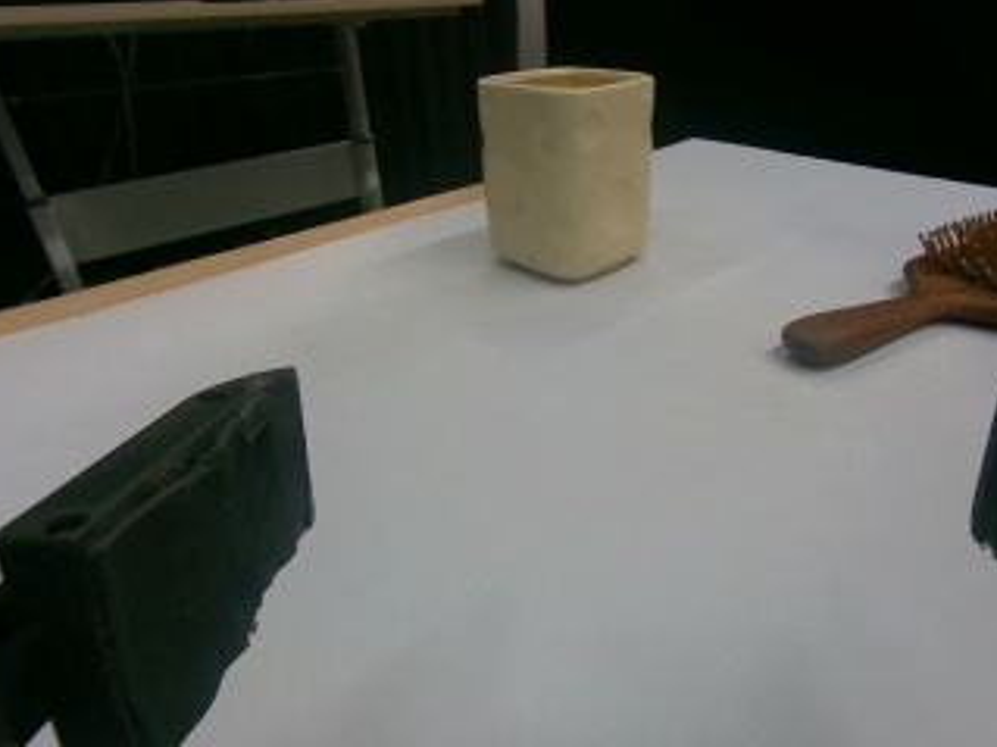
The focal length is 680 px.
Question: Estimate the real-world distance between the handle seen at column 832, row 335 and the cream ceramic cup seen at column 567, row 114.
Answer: ~6.9 in

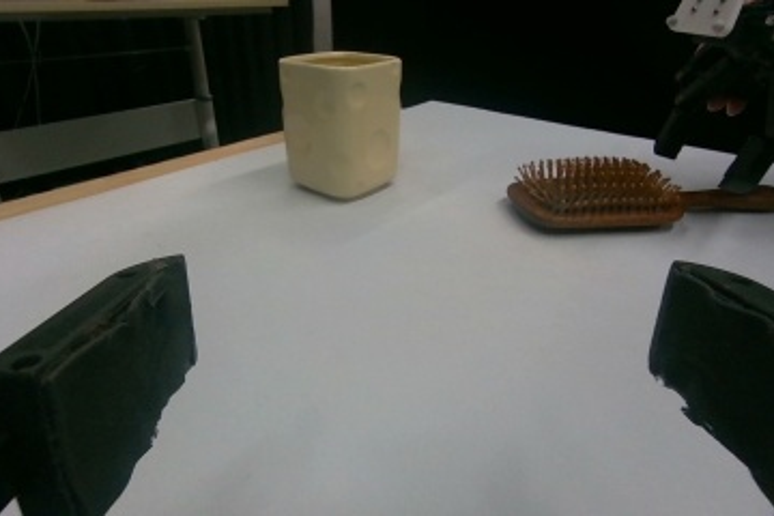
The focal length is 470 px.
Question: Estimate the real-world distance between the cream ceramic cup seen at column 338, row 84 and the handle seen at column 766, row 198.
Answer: ~14.6 in

